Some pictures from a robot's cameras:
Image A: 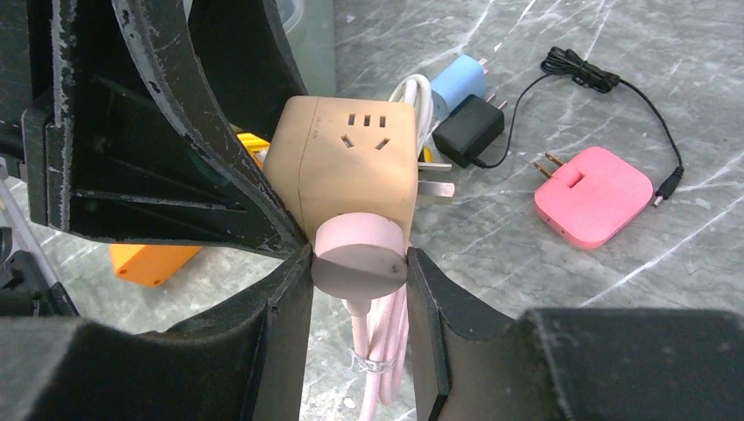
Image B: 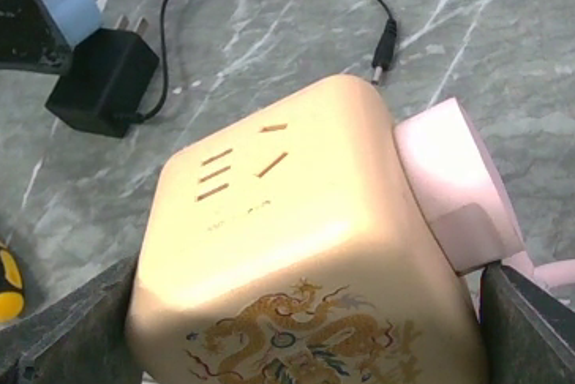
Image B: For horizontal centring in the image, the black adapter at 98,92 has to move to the right.
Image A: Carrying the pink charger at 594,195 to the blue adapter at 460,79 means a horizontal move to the left in the frame.
